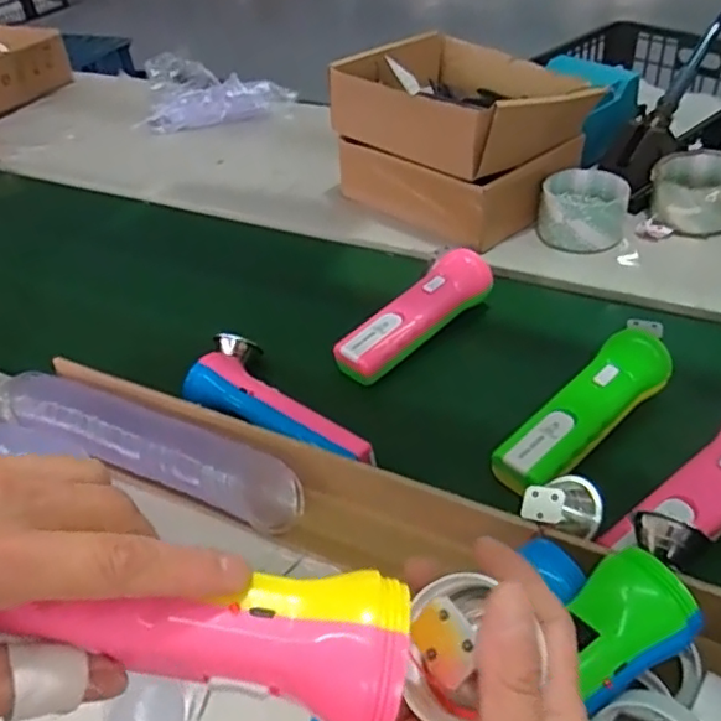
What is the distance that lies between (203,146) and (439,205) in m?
0.420

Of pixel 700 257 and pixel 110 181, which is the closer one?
pixel 700 257

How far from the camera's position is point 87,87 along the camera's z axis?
4.024ft

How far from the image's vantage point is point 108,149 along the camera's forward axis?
3.288ft

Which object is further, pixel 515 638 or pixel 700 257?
pixel 700 257

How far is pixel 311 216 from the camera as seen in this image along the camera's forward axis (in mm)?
827

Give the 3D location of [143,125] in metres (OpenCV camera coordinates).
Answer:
(-0.314, -0.339, 1.036)

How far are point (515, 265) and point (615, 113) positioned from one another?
0.268m

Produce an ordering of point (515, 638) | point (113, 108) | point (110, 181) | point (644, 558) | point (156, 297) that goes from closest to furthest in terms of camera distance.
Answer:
point (515, 638), point (644, 558), point (156, 297), point (110, 181), point (113, 108)

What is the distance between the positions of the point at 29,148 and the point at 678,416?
923 millimetres

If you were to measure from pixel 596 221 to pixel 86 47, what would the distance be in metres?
2.168

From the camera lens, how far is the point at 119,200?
0.895 metres

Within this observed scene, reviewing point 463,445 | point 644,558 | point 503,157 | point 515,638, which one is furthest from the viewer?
point 503,157

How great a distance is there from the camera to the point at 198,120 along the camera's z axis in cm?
104.1

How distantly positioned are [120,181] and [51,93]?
0.410 meters

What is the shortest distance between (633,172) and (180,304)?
1.659ft

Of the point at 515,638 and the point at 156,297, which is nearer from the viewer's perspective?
the point at 515,638

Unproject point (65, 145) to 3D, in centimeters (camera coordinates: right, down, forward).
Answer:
(-42.1, -30.6, 102.2)

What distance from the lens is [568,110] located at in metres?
0.714

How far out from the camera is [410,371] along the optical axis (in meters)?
0.601

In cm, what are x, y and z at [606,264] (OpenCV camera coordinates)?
(24.1, -9.4, 70.2)

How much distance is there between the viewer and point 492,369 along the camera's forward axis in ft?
1.941

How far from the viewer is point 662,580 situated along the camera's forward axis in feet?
1.161
